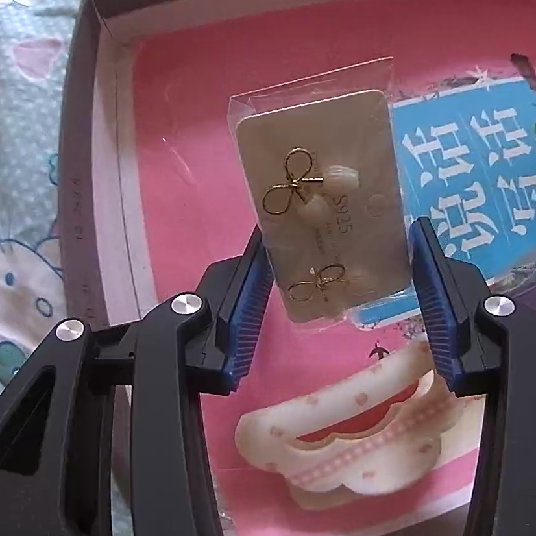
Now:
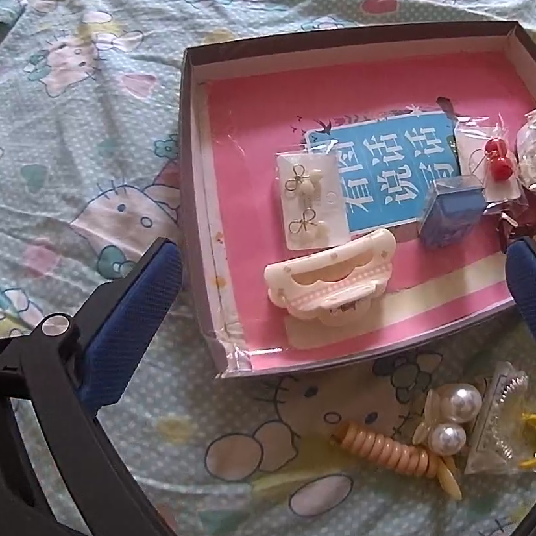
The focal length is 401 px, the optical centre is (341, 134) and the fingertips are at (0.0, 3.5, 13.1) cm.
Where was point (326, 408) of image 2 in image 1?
out of view
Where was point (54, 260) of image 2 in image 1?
out of view
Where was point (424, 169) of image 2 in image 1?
[505, 187]
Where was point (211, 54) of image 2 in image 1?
out of view
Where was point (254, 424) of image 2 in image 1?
out of view
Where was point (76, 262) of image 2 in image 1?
out of view
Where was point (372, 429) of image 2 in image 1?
out of view
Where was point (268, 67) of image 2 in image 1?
[232, 9]
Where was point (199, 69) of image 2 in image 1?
[117, 21]
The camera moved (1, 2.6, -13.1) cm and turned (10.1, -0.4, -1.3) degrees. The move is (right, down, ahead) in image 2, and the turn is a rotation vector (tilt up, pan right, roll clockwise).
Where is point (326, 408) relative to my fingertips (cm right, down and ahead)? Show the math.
In image 1: out of view, so can't triangulate
Depth by eye ≈ 18.2 cm
Right of the camera ≈ -0.8 cm
Down from the camera ≈ 15.0 cm
Offset = (right, down, depth) - fingertips = (-0.8, 15.0, 18.2) - (0.0, 3.5, 13.1) = (-0.8, 11.5, 5.1) cm
Between the fingers? no
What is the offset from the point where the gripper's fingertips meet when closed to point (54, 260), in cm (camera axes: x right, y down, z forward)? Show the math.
In image 1: out of view, so can't triangulate
Depth by eye ≈ 20.6 cm
Right of the camera ≈ -19.0 cm
Down from the camera ≈ 8.4 cm
Offset = (right, down, depth) - fingertips = (-19.0, 8.4, 20.6) - (0.0, 3.5, 13.1) = (-19.0, 4.9, 7.5) cm
Between the fingers? no
